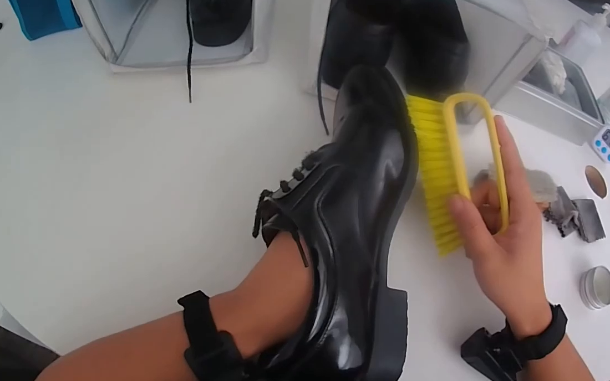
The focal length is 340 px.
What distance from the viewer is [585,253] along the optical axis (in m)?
0.34

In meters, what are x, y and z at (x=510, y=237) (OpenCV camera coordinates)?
(0.161, 0.035, 0.231)

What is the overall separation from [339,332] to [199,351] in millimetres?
98

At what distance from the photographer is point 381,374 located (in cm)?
21.4

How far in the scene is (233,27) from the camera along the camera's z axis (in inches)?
16.36

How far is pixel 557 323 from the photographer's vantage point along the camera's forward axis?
0.725 ft

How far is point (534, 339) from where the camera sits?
22.2 centimetres

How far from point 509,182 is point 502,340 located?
14.4 centimetres

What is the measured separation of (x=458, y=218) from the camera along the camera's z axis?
0.25m

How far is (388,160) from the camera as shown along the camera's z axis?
0.26 m

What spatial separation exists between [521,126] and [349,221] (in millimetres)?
389

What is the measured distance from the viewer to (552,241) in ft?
1.16

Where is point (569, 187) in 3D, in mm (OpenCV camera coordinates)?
(395, -15, 398)

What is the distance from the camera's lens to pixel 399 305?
232 mm

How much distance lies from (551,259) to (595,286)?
0.266ft

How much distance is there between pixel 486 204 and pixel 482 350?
0.14 meters

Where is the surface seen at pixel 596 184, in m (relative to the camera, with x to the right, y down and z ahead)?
(0.480, -0.025, 0.410)
